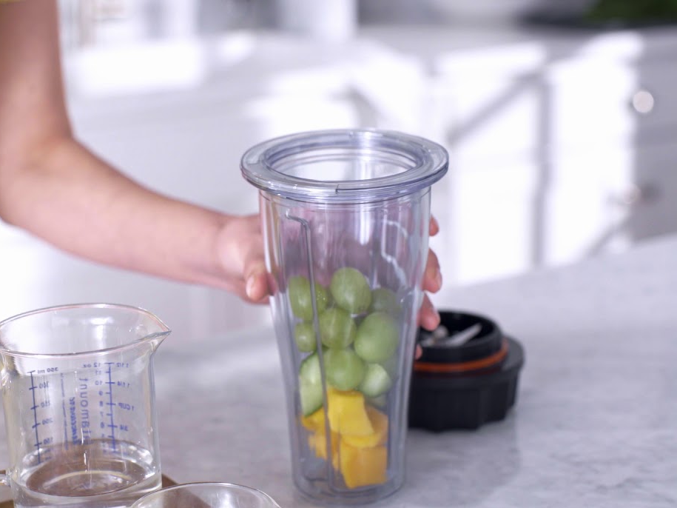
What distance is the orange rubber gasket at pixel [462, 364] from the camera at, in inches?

38.2 in

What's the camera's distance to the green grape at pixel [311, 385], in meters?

0.863 m

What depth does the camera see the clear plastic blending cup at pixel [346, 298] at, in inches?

33.0 in

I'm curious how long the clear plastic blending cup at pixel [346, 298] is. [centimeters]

19.4 cm

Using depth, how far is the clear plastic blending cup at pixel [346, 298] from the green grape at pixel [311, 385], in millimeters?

56 mm

